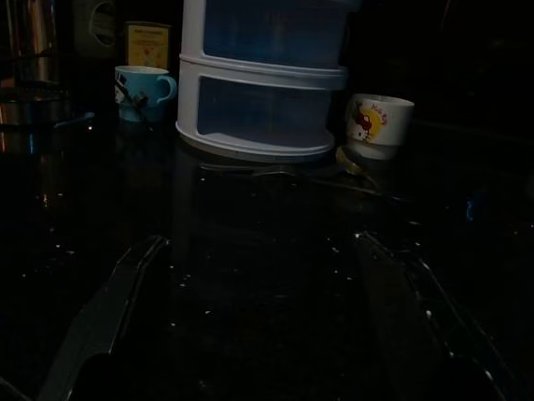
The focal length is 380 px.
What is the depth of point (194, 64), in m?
0.482
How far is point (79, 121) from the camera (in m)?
0.569
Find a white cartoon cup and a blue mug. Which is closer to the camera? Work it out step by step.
White cartoon cup: pixel (379, 120), depth ~ 52.5 cm
Blue mug: pixel (145, 83), depth ~ 58.2 cm
Comparison: 52.5 < 58.2
Closer: white cartoon cup
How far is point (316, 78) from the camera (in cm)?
45.9
